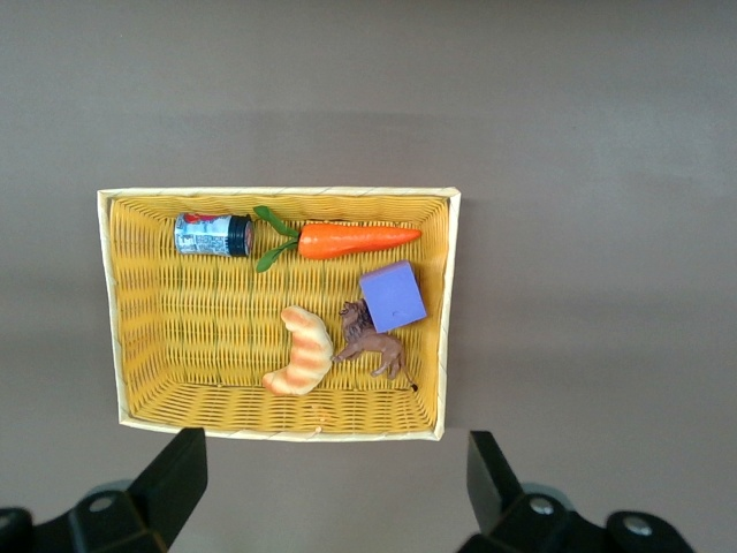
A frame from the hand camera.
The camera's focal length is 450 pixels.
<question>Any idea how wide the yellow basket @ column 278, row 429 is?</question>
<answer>about 38.4 cm</answer>
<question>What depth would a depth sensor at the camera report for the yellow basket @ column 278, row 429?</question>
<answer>about 53.0 cm</answer>
